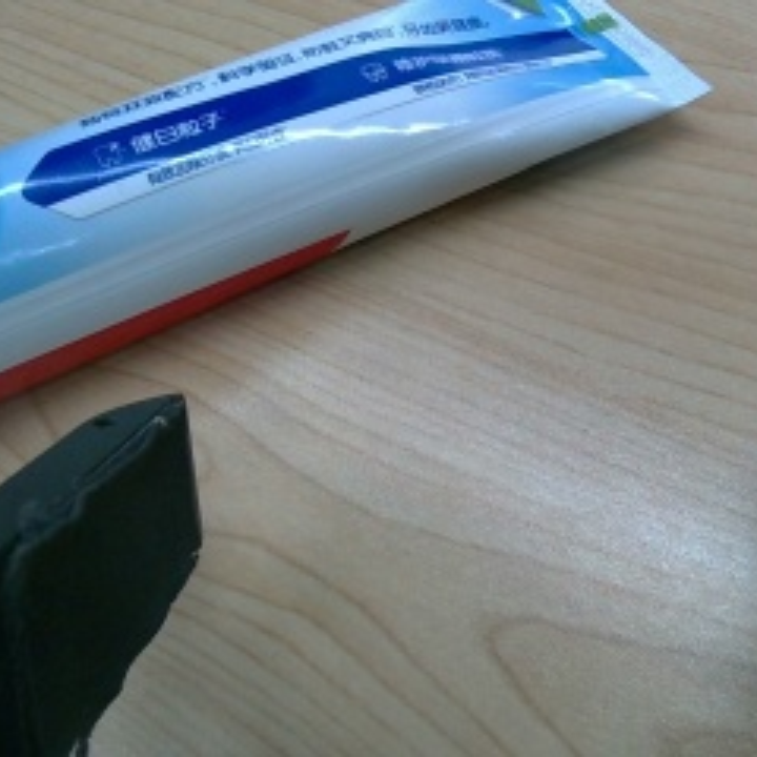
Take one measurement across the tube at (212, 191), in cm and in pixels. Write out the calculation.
Physical size ≈ 3.7 cm
Edge pixels: (170, 87), (251, 286)
Size in the image = √((251 − 170)² + (286 − 87)²) = 215 px
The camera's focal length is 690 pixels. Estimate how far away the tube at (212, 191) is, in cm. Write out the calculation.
Distance = focal length × physical size / size in the image = 690 × 3.7 / 215 = 11.9 cm
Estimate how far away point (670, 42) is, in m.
0.16
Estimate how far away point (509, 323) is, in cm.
12.7
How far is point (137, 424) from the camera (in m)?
0.07
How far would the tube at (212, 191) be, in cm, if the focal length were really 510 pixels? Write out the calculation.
Distance = focal length × physical size / size in the image = 510 × 3.7 / 215 = 8.8 cm
